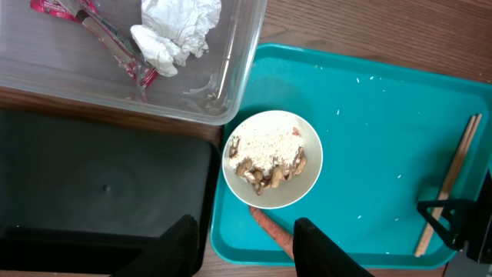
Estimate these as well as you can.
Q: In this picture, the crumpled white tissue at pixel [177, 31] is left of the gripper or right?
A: left
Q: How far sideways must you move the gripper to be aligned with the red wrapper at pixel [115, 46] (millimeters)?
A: 118 mm left
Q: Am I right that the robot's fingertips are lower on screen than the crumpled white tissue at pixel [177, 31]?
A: yes
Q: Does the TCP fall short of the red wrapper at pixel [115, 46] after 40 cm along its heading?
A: no
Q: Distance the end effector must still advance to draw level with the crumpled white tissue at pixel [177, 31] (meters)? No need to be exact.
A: 0.20 m
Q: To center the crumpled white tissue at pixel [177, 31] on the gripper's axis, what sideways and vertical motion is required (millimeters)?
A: 71 mm left, then 59 mm up
